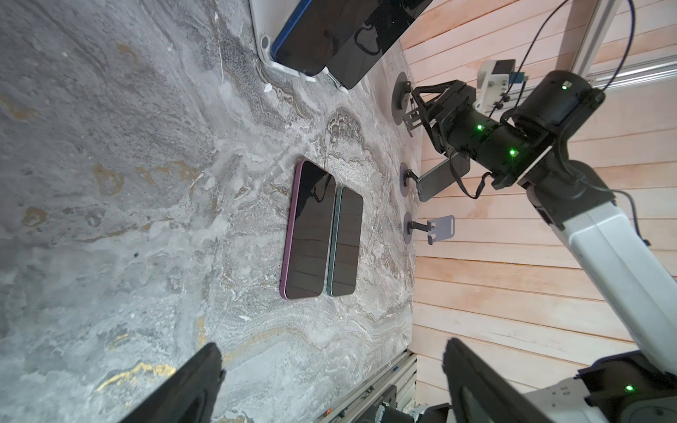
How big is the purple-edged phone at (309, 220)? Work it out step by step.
Actual size ~ 14.5 cm
Edge pixels: (300, 297), (317, 166)
Size in pixels = sqrt((317 - 300)**2 + (297 - 166)**2) = 132 px
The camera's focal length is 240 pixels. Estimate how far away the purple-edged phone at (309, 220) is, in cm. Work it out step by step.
Distance = focal length * actual size / size in pixels = 240 * 14.5 / 132 = 26.4 cm
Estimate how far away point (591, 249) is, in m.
0.281
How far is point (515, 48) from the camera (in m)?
0.578
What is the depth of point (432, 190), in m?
0.581
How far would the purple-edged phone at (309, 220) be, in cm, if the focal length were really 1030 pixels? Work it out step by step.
Distance = focal length * actual size / size in pixels = 1030 * 14.5 / 132 = 113.1 cm
